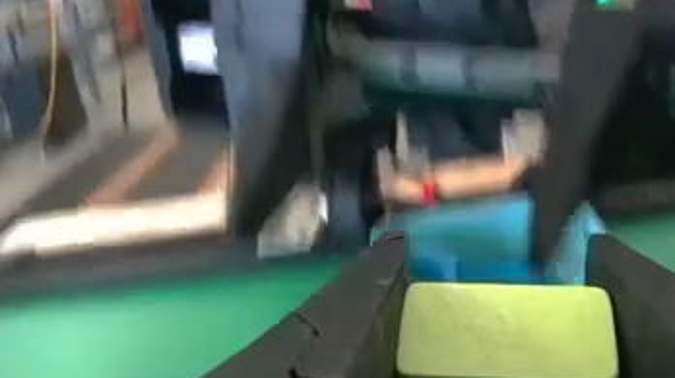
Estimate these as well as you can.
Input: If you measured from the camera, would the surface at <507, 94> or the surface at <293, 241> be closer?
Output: The surface at <507, 94>
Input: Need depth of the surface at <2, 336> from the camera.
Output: 22.0 inches
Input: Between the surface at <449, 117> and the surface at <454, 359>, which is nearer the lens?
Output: The surface at <454, 359>
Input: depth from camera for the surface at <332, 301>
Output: 3.2 inches
